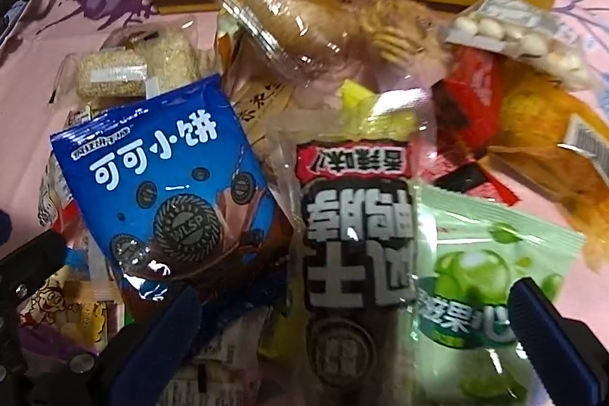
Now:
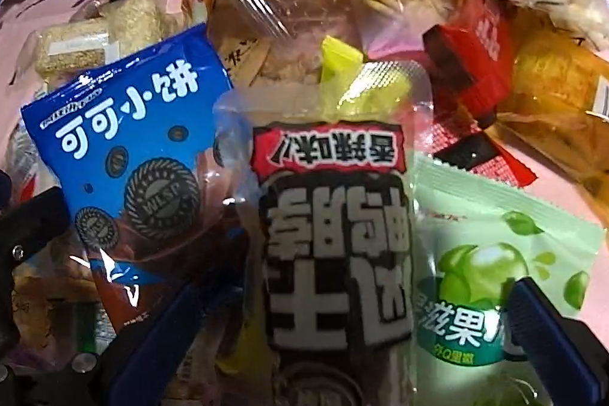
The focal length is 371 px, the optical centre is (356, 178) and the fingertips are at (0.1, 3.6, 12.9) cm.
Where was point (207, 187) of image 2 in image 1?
[226, 220]
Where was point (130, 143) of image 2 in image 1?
[158, 179]
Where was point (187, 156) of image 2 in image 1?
[208, 193]
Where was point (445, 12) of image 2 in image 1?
[446, 61]
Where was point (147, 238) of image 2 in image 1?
[175, 261]
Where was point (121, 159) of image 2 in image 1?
[150, 193]
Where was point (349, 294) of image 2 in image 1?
[365, 267]
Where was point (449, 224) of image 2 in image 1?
[442, 235]
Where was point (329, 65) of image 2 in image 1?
[350, 100]
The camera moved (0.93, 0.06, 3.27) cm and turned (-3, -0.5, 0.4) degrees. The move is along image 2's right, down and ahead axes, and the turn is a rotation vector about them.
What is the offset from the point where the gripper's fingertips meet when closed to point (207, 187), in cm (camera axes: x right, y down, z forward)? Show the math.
Same point in image 1: (226, 220)
Lens distortion: too large to triangulate
Depth ~ 12.5 cm
Right of the camera ~ -5.3 cm
Down from the camera ~ 0.3 cm
From the fingertips = (right, down, depth) - fingertips = (-5.3, 0.3, 12.5) - (0.1, 3.6, 12.9) = (-5.4, -3.3, -0.4) cm
Would closing now pinch that exact spot? no
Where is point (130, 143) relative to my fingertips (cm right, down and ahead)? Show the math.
Same point in image 1: (158, 179)
Lens distortion: too large to triangulate
Depth ~ 11.9 cm
Right of the camera ~ -8.4 cm
Down from the camera ~ -1.3 cm
From the fingertips = (right, down, depth) - fingertips = (-8.4, -1.3, 11.9) - (0.1, 3.6, 12.9) = (-8.5, -4.9, -1.0) cm
Would closing now pinch that exact spot? no
